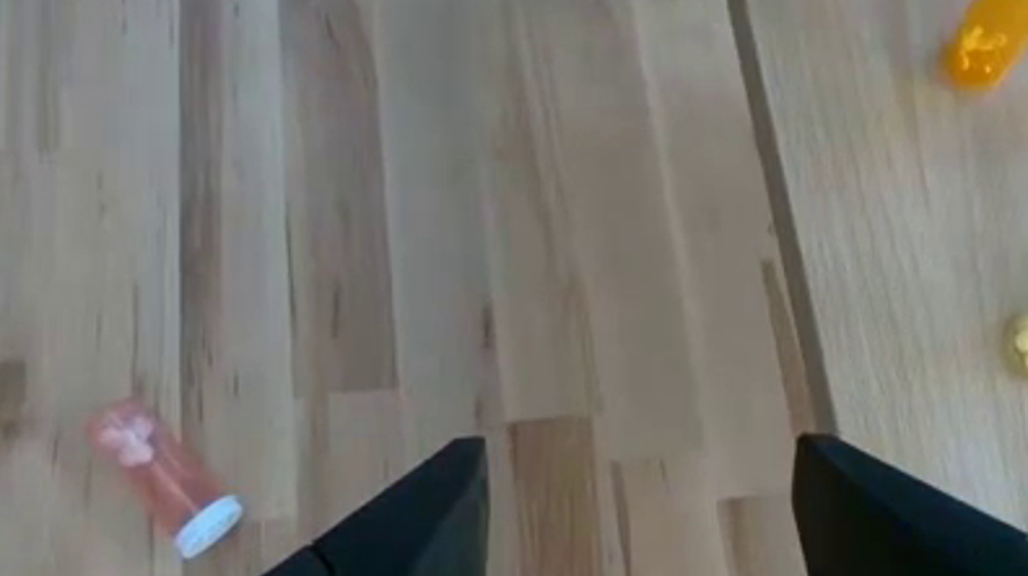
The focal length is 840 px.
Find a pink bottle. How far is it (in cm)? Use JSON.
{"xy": [190, 507], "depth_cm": 32.9}
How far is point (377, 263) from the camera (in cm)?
37.5
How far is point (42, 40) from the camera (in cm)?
37.0
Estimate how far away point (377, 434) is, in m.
0.354
